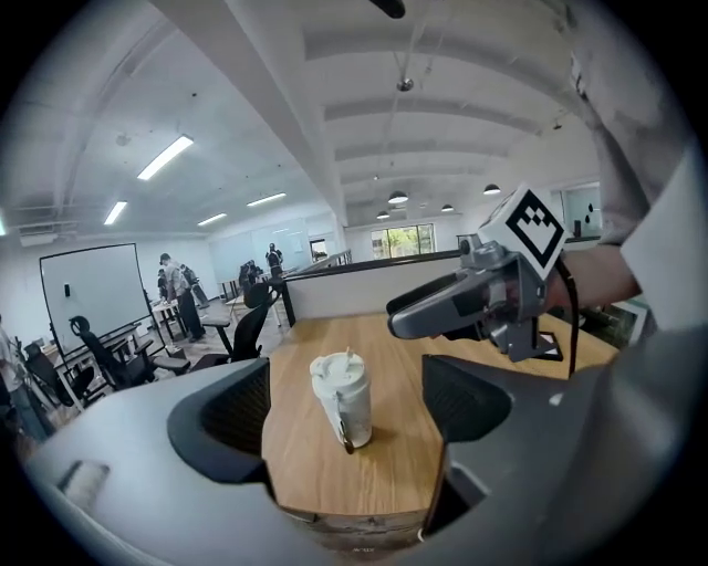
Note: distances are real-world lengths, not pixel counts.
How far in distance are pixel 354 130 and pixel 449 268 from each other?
3.939 metres

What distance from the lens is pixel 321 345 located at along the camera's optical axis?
0.646 metres

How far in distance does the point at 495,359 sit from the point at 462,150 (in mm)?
5900

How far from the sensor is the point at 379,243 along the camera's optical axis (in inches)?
247.76

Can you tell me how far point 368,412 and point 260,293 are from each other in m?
0.759

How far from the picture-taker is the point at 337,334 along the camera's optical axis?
715 mm

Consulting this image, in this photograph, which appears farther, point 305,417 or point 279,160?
point 279,160

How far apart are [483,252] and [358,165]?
550.3 centimetres

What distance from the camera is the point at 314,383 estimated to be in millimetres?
214

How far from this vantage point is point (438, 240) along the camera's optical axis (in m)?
6.327

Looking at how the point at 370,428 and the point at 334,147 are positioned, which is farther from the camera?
the point at 334,147

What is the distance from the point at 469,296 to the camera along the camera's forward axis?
0.108 metres

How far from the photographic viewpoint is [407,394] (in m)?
0.356

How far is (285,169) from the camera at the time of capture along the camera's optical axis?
13.327ft

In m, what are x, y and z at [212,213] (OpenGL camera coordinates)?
(-5.111, 2.456, -4.878)

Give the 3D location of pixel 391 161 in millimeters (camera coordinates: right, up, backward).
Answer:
(1198, 3584, -4354)

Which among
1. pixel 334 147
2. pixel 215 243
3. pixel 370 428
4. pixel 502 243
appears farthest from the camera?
pixel 215 243

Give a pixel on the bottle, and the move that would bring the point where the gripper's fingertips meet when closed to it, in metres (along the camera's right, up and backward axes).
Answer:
(344, 399), offset (-0.017, -0.107, -0.086)
